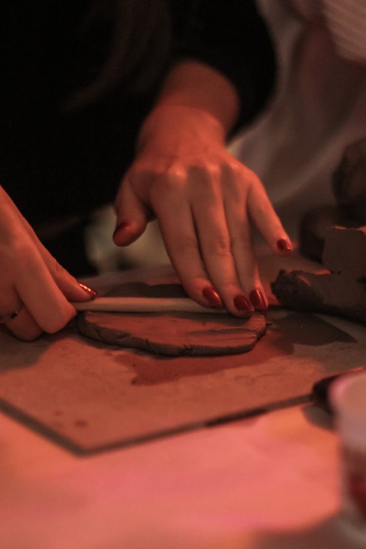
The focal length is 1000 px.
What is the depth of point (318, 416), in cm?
71.6
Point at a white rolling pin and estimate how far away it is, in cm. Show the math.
Pixel: (144, 306)
Opposite edges: (72, 303), (226, 310)
Apparent span = √((226 − 72)² + (310 − 303)²) = 154 px
True span ≈ 13.3 cm
Depth = focal length × true span ÷ apparent span = 1000 × 13.3 ÷ 154 = 86.4 cm
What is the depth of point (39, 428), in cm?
70.5
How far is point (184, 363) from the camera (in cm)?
78.6
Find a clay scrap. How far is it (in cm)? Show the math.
Pixel: (172, 327)
Opposite edges: (78, 317), (260, 335)
Apparent span = √((260 − 78)² + (335 − 317)²) = 183 px
True span ≈ 15.2 cm
Depth = focal length × true span ÷ apparent span = 1000 × 15.2 ÷ 183 = 83.1 cm
